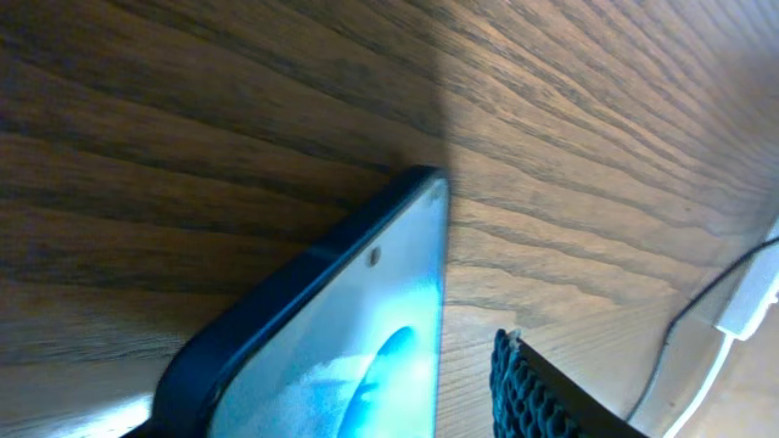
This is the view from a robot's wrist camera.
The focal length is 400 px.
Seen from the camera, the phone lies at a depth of 7.4 cm.
